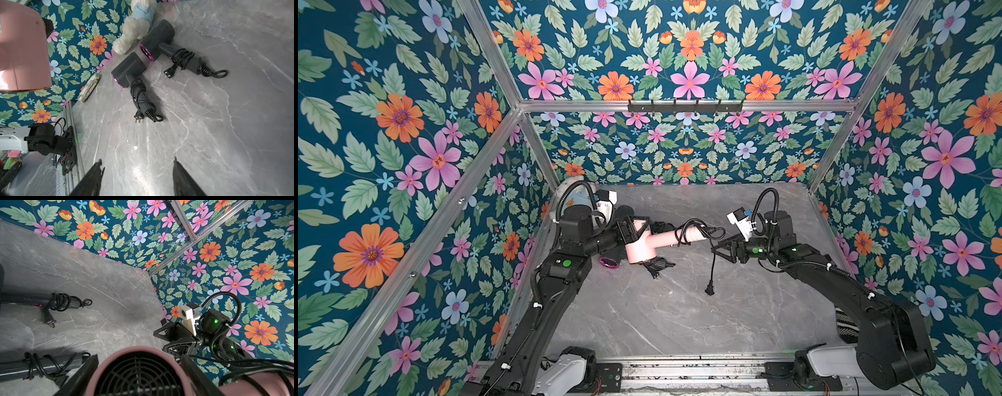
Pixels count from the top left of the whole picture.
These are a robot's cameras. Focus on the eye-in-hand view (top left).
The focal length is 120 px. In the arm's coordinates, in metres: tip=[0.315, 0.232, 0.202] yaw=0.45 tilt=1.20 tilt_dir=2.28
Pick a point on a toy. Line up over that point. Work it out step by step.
Toy: pixel (134, 28)
Where the gripper would land: (191, 187)
Offset right in the picture ≈ -0.045 m
Offset up in the picture ≈ 0.433 m
Picture right, in the arm's axes = (cos(yaw), sin(yaw)) = (cos(0.45), sin(0.45)) = (0.900, 0.435)
Picture up, in the arm's axes = (-sin(yaw), cos(yaw)) = (-0.435, 0.900)
Move = offset right × picture right + offset up × picture up = -0.045 × (0.900, 0.435) + 0.433 × (-0.435, 0.900) = (-0.229, 0.370) m
Target = tip + move = (0.315, 0.232) + (-0.229, 0.370) = (0.086, 0.602) m
Distance to move = √((-0.229)² + 0.370²) = 0.435 m
Lined up already (within 0.02 m)? 0.435 ≥ 0.02, so no
